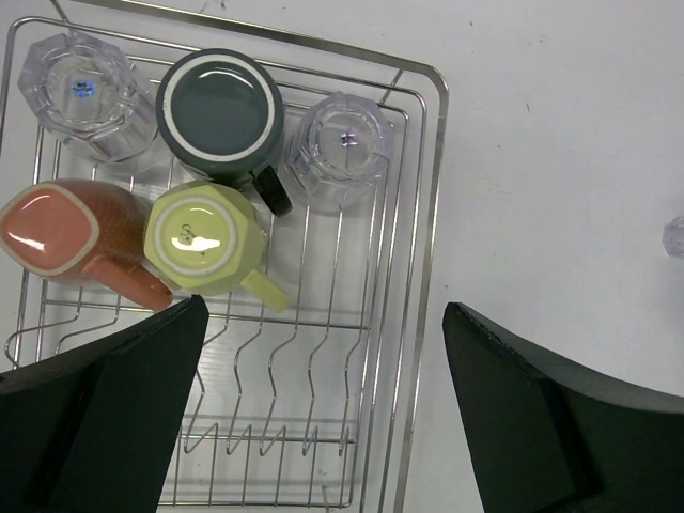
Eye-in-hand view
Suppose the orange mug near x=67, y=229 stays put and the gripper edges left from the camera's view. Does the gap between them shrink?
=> yes
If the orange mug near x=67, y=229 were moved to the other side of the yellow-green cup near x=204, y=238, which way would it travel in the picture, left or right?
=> right
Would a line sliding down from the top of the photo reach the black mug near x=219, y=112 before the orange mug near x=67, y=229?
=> yes
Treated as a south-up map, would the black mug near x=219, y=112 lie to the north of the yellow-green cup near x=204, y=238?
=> no
